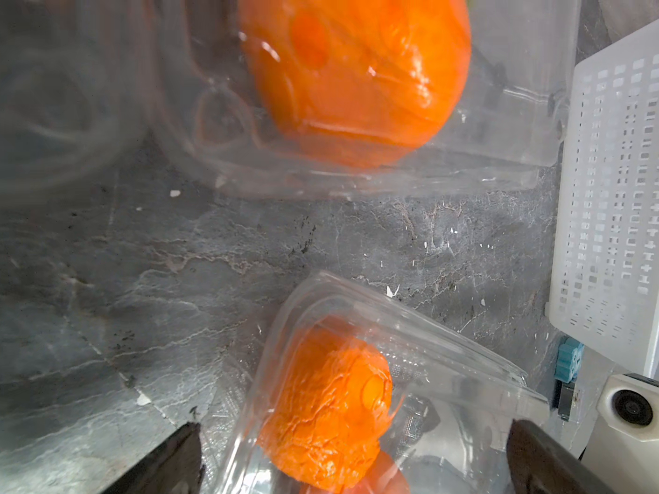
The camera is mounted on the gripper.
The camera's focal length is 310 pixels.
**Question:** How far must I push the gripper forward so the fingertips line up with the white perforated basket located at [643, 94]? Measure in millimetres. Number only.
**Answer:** 243

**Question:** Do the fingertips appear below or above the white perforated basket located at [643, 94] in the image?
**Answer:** below

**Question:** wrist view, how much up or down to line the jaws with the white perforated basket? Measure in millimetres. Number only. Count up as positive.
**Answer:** +91

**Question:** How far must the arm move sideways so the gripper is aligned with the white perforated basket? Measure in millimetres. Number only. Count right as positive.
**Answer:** +248

